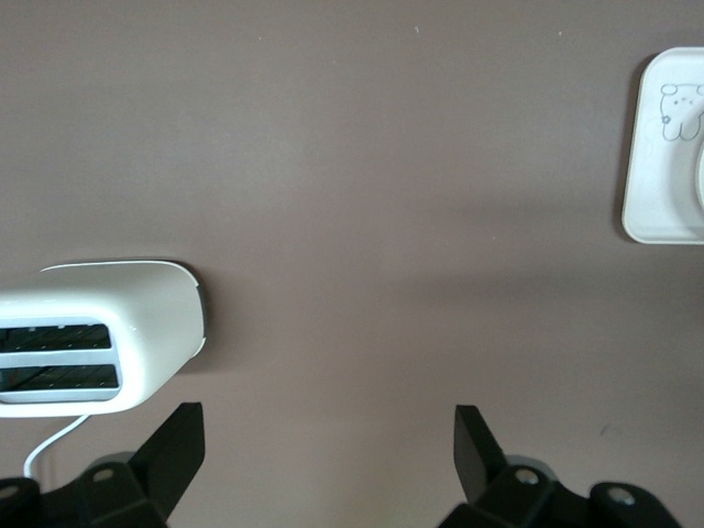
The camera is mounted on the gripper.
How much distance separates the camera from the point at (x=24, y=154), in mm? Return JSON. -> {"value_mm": 527}
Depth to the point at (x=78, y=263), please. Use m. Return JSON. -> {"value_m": 0.553}
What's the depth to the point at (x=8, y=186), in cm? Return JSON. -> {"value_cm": 53.6}
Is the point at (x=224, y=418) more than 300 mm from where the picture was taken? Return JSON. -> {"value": true}
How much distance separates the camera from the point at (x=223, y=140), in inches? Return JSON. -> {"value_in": 20.4}
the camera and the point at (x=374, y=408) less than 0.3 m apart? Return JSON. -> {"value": false}
